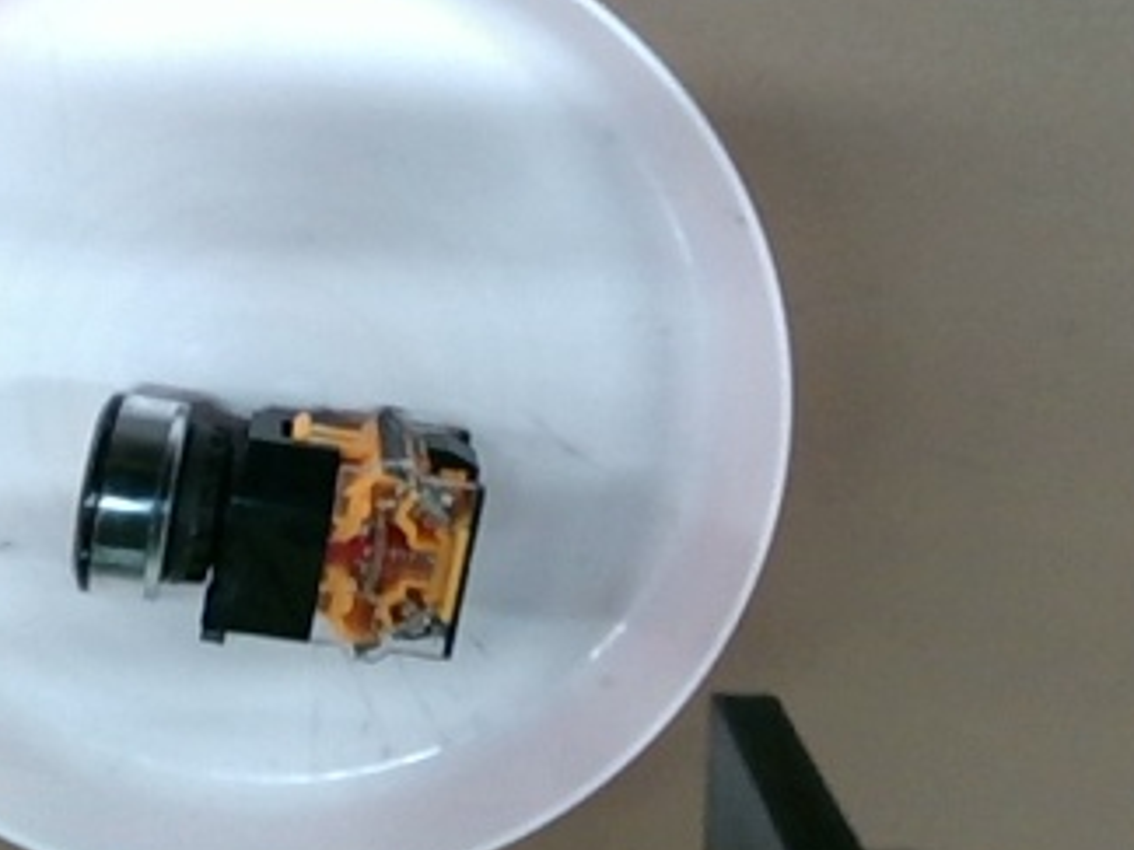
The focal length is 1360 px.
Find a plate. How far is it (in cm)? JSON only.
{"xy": [257, 141], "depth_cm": 24.0}
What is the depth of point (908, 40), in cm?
23.8
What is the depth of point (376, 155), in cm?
24.1
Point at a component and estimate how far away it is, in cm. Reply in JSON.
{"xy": [320, 522], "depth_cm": 22.5}
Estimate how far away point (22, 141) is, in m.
0.24
